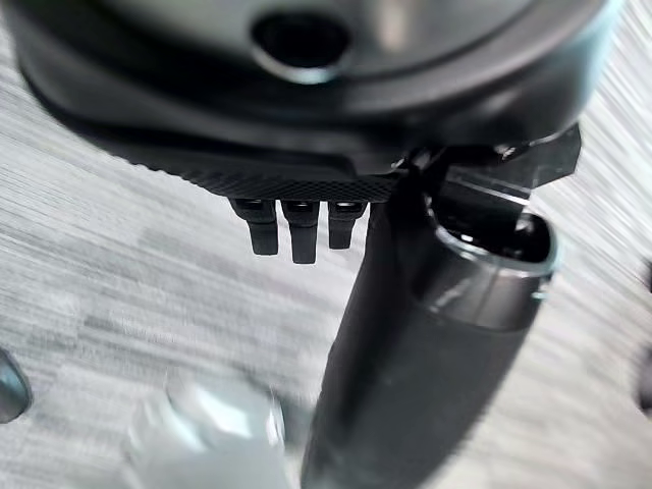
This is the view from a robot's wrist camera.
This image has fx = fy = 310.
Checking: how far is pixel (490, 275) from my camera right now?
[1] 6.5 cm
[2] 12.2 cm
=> [1]
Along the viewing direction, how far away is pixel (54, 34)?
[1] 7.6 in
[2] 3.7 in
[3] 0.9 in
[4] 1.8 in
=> [4]
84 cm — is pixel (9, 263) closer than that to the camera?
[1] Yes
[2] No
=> [1]
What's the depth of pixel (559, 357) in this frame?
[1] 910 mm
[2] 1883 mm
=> [1]
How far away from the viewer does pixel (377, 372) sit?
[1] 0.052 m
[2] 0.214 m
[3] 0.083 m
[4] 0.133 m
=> [3]
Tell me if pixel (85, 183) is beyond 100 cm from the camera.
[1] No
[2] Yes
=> [1]
